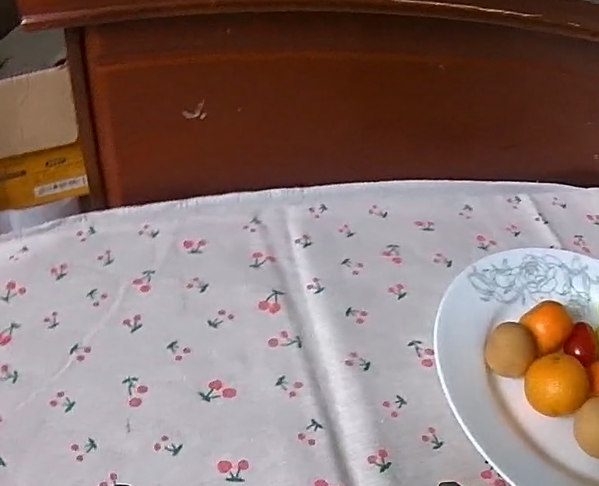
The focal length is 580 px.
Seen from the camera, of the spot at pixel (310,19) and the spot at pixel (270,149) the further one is the spot at pixel (270,149).
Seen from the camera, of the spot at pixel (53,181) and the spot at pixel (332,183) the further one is the spot at pixel (53,181).
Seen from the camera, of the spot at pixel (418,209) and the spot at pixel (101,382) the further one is the spot at pixel (418,209).
